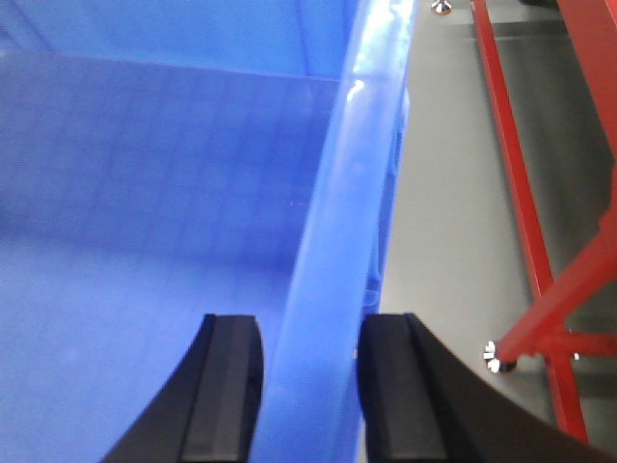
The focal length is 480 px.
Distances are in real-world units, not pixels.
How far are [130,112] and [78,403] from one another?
181 mm

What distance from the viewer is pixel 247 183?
0.306 metres

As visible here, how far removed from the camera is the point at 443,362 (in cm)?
8.8

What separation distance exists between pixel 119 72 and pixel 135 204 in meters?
0.109

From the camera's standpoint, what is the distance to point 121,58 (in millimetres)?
332

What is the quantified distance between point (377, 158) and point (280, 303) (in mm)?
176

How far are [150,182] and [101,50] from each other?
10.7 centimetres

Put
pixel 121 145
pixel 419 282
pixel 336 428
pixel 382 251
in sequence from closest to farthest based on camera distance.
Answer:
pixel 336 428, pixel 382 251, pixel 121 145, pixel 419 282

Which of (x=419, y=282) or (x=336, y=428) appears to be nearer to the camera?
(x=336, y=428)

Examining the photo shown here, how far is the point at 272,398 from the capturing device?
4.64 inches

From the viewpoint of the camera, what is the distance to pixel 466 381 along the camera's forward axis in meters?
0.082

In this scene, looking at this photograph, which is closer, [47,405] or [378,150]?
[378,150]

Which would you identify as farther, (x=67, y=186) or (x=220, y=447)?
(x=67, y=186)

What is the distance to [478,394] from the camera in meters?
0.079

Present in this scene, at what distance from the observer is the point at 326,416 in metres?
0.115

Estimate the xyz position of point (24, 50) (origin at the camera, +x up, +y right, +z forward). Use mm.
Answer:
(126, -216, 366)

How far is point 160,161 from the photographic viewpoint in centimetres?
30.1

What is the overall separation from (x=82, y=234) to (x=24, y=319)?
0.185ft

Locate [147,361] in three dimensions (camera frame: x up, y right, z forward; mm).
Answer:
(-77, -84, 251)

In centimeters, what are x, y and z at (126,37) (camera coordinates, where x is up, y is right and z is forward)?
(11.6, -11.7, 31.1)

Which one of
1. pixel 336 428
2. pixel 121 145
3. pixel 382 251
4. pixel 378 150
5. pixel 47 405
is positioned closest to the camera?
pixel 336 428

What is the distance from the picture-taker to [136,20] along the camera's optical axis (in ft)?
1.008

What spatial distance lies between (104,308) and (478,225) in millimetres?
929
